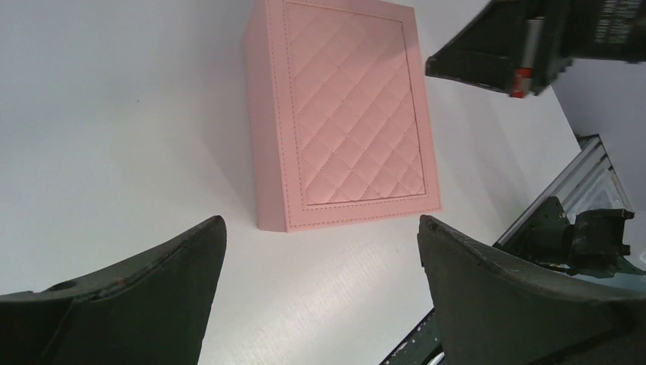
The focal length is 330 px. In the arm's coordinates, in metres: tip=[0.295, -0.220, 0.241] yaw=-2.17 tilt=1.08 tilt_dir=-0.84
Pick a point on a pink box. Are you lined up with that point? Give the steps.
Pink box: pixel (343, 155)
Where the gripper would land if it went straight down: (237, 229)
Offset right in the image ≈ 0.077 m
Offset up in the image ≈ 0.067 m
Image right, in the arm's axes = (cos(yaw), sin(yaw)) = (cos(-2.17), sin(-2.17)) = (-0.564, -0.826)
Image up, in the arm's axes = (-sin(yaw), cos(yaw)) = (0.826, -0.564)
Move = offset right · image right + offset up · image up = 0.077 · (-0.564, -0.826) + 0.067 · (0.826, -0.564) = (0.012, -0.101) m
Target = tip + move = (0.295, -0.220) + (0.012, -0.101) = (0.307, -0.321) m
Length of the move = √(0.012² + (-0.101)²) = 0.102 m
Lined up (within 0.02 m)? 0.102 ≥ 0.02, so no
